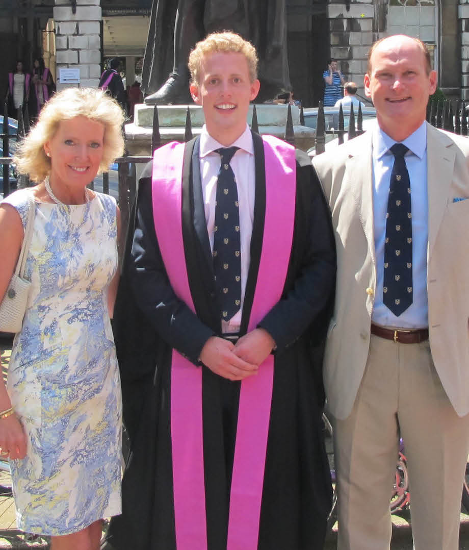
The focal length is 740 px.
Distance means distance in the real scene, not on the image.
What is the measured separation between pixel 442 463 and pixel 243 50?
1.56 m

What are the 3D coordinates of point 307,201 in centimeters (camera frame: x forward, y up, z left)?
(256, 26, -25)

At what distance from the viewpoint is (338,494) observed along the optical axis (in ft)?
8.71

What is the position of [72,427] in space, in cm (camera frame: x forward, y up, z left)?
(246, -51, 54)

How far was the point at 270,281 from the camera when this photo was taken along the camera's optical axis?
8.18ft

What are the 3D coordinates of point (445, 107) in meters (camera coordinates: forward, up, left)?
(6.48, 1.47, -1.86)

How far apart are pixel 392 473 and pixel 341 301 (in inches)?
25.5

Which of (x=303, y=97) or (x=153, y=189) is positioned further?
(x=303, y=97)

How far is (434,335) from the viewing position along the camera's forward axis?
2422 mm

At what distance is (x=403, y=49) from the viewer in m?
2.51

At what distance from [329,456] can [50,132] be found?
8.62 feet

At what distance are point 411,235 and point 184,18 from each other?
109 inches

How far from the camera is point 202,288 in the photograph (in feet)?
8.16

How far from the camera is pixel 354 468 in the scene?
8.47 feet

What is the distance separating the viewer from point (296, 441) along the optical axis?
2568 millimetres

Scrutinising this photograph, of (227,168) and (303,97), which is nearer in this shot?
(227,168)

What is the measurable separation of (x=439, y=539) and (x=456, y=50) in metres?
19.4

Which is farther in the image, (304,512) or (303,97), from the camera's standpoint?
(303,97)

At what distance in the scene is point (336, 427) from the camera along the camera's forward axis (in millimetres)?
2672

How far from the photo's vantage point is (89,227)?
8.29 ft

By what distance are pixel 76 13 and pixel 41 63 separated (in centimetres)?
150
